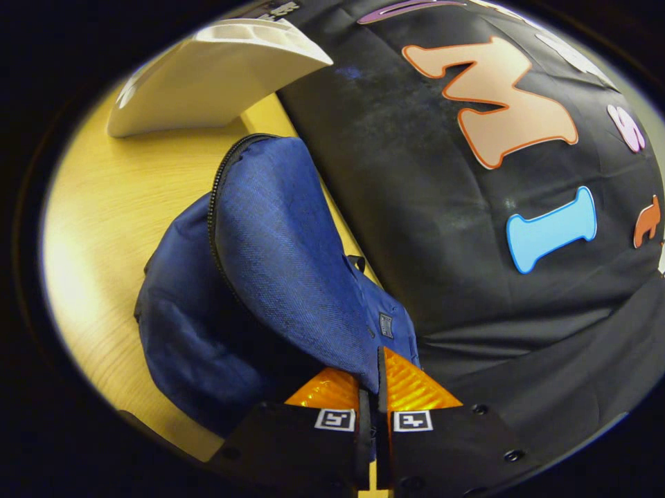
**i need the depth for pixel (x=490, y=391)
Use inches. No need to be exact.**
17in.

**In this photo, does the black cloth wall seen at (x=451, y=262) lie less than 30in from the point the shot was taken from?**
Yep.

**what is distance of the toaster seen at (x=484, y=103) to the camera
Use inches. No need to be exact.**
I can't find the toaster in this picture.

